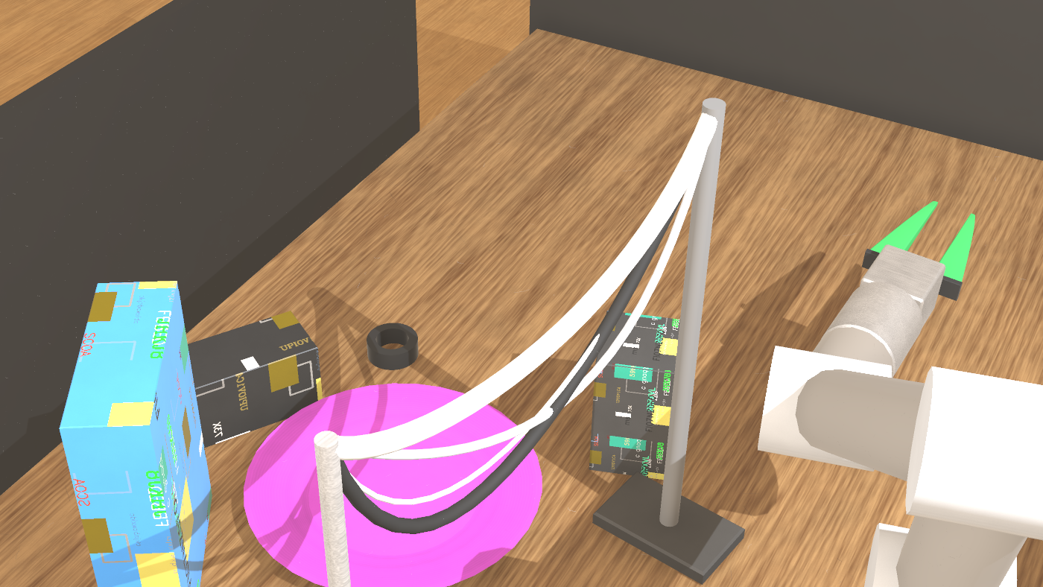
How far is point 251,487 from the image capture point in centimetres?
127.0

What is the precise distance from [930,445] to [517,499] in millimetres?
542

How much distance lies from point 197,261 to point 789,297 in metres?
0.739

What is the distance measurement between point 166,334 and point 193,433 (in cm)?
13.5

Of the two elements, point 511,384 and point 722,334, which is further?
point 722,334

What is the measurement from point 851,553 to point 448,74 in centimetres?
227.6

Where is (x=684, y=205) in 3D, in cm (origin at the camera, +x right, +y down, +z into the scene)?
(11.4, -6.1, 102.2)

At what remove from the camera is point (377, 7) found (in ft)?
6.578

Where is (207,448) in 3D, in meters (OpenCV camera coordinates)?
(-0.287, 0.142, 1.331)

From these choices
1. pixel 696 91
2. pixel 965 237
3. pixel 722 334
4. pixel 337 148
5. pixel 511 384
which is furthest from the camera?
pixel 337 148

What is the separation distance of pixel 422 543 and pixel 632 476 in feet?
0.645

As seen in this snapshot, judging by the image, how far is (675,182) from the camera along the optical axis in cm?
99.6

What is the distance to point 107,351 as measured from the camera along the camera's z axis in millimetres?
1069

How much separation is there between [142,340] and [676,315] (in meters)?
0.606

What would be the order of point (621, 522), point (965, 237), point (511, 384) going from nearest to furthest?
1. point (511, 384)
2. point (621, 522)
3. point (965, 237)

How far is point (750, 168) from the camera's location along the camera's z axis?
1.720 m

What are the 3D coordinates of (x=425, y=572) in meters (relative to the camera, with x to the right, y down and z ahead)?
(-0.080, 0.230, 1.201)

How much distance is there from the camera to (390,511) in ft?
4.155

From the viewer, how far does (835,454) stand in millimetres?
1064

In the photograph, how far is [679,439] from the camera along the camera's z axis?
1.179 meters

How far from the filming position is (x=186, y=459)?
3.789 ft

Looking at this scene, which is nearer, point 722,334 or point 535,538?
point 535,538
